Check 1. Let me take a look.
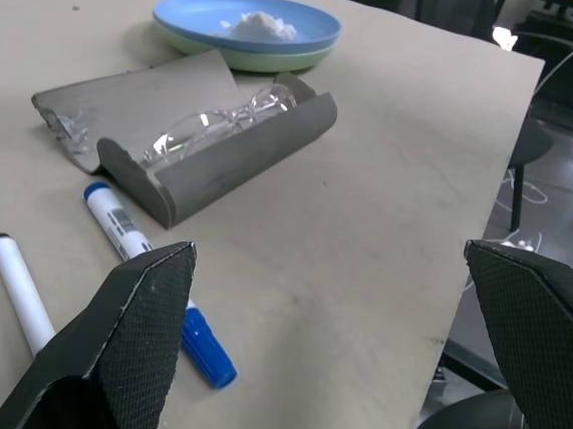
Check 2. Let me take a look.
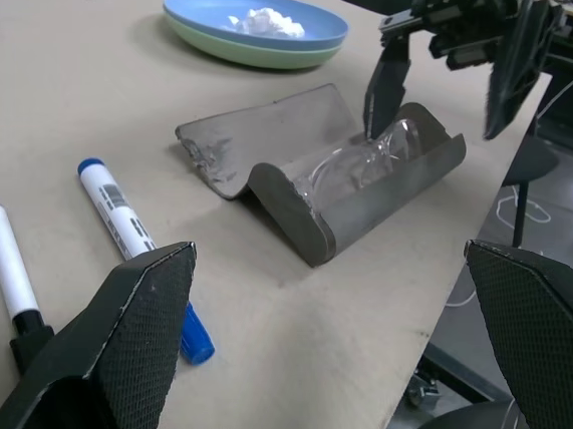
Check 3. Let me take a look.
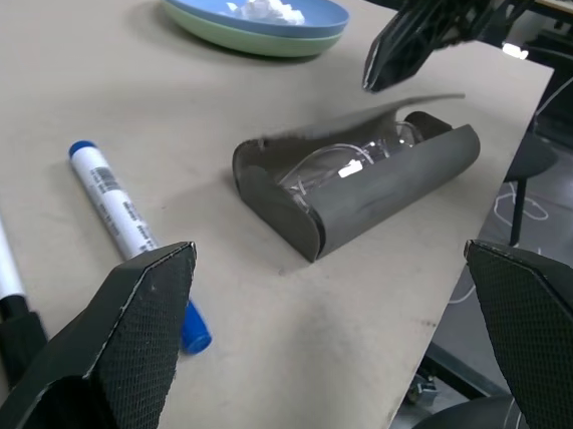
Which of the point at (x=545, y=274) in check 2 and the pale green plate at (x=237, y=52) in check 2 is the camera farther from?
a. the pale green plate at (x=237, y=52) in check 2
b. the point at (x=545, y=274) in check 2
a. the pale green plate at (x=237, y=52) in check 2
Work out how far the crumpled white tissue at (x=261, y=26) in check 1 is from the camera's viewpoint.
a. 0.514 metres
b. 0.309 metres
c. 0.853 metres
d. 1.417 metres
b. 0.309 metres
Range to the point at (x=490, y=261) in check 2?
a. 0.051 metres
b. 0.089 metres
b. 0.089 metres
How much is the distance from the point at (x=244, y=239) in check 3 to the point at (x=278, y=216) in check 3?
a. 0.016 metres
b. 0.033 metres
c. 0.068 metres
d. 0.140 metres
a. 0.016 metres
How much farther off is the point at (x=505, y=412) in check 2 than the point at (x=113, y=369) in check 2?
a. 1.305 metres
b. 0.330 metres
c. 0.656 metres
b. 0.330 metres
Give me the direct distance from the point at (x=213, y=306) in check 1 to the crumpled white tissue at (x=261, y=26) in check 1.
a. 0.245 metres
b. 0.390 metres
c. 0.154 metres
a. 0.245 metres
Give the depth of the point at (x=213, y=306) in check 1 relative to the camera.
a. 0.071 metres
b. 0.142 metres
b. 0.142 metres
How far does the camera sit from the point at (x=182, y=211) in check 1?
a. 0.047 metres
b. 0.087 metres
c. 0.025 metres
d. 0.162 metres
d. 0.162 metres
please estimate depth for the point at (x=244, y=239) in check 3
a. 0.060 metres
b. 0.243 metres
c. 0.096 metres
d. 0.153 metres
d. 0.153 metres
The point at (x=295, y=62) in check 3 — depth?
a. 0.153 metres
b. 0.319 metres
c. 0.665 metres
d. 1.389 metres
b. 0.319 metres
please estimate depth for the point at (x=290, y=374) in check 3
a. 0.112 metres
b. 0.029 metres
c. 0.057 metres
a. 0.112 metres
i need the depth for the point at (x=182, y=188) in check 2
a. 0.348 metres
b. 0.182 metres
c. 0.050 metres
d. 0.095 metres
b. 0.182 metres
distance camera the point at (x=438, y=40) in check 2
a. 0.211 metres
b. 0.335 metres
a. 0.211 metres
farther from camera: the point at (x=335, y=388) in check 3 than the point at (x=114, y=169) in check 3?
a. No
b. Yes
a. No
